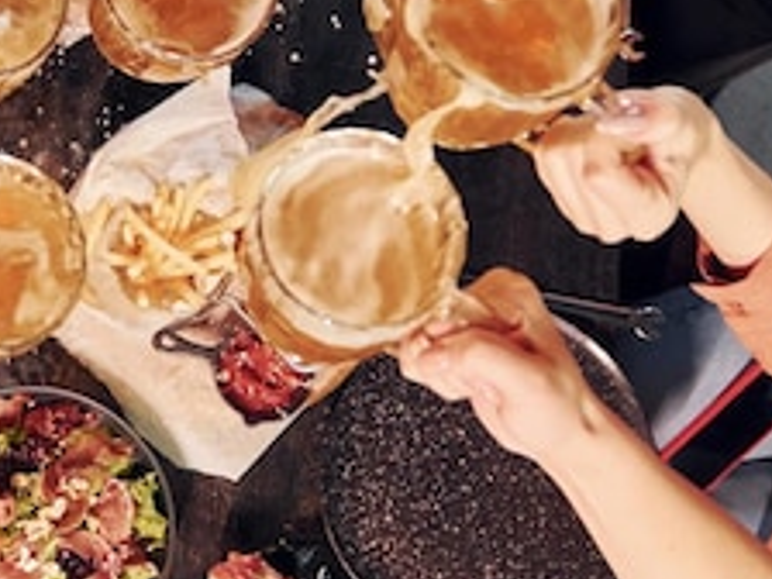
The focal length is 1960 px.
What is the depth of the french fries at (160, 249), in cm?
199.8
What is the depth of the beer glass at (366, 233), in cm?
177.9
